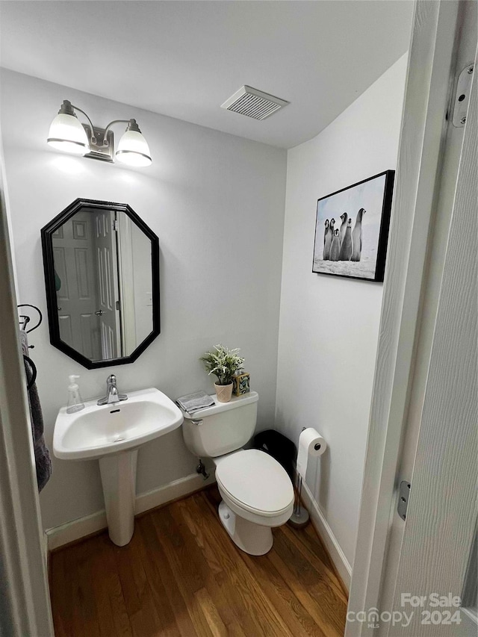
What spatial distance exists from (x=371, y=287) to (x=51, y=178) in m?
1.55

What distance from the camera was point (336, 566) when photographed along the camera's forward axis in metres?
1.59

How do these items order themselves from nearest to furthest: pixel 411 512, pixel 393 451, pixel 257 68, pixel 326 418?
pixel 411 512 → pixel 393 451 → pixel 257 68 → pixel 326 418

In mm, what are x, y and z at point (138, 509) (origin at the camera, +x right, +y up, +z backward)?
(-638, -1215, -1911)

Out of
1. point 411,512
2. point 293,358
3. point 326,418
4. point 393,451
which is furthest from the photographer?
point 293,358

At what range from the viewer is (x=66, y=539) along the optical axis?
1697 mm

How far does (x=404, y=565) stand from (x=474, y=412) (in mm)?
328

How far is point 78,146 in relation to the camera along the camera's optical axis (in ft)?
4.25

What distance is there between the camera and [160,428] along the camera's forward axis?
4.86 feet

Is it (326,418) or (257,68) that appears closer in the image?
(257,68)

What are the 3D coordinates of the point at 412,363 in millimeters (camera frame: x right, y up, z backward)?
(337, -87, -584)

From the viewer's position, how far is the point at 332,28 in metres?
1.00

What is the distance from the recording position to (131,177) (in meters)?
1.58

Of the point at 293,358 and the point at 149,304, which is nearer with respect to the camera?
the point at 149,304

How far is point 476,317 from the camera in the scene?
0.39m

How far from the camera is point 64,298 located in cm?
152

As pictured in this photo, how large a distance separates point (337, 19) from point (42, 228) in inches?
55.6

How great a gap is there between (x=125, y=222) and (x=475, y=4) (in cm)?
150

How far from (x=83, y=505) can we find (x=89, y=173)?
1814 mm

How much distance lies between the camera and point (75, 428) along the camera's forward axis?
149 centimetres

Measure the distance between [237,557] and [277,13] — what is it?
239 centimetres

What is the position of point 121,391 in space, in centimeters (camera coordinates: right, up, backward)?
(-68, -42, -174)

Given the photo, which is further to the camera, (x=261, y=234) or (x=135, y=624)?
(x=261, y=234)
